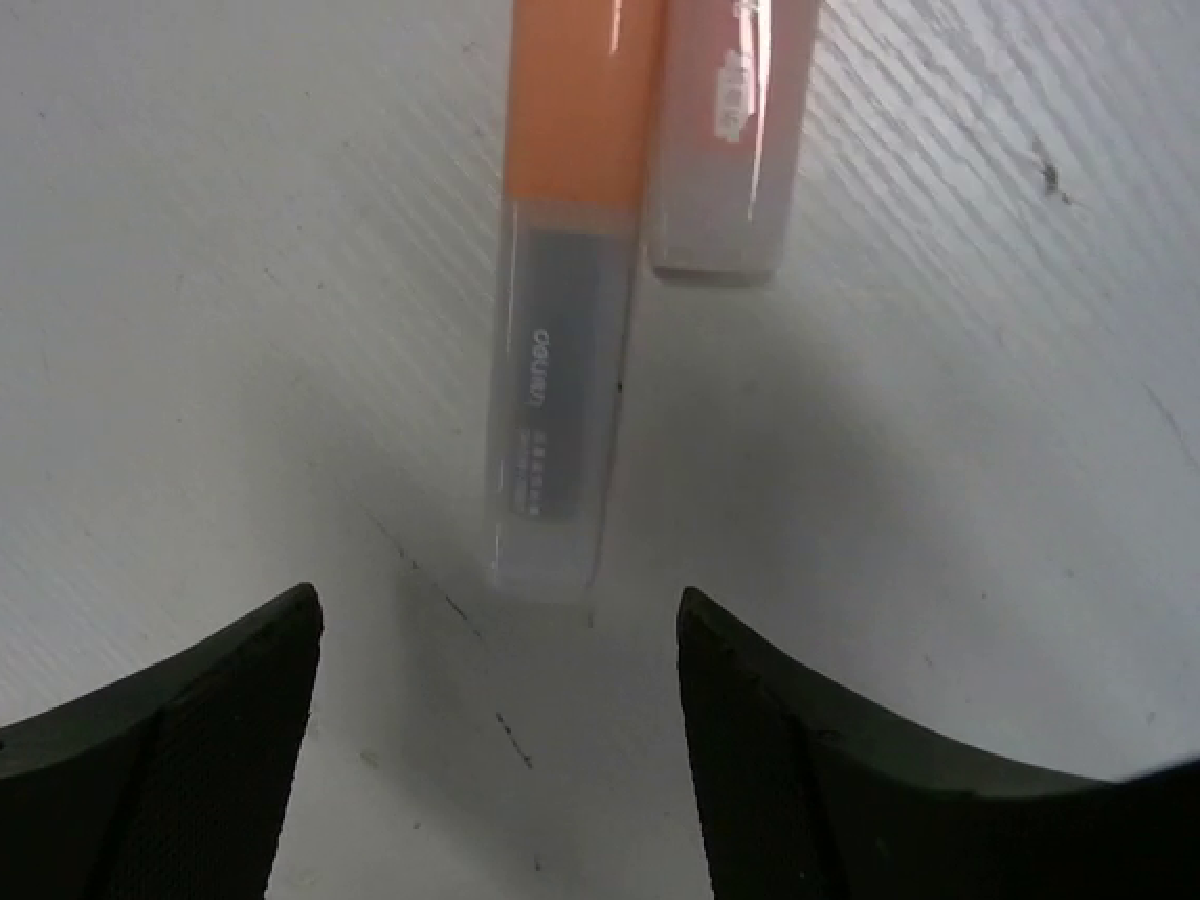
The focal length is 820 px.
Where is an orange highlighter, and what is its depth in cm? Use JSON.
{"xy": [583, 53], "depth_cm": 12.6}
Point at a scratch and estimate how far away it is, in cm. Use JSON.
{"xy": [1154, 398], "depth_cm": 13.8}
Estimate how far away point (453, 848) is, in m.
0.213
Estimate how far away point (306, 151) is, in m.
0.160
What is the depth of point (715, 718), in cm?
11.6
